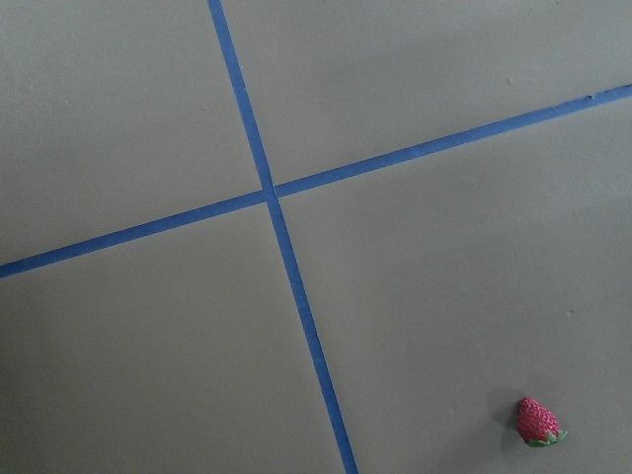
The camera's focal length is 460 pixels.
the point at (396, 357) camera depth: 37.1 centimeters
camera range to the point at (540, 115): 36.5 centimeters
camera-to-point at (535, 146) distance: 36.6 centimeters
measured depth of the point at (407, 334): 37.0 centimeters
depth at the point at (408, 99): 36.4 centimeters
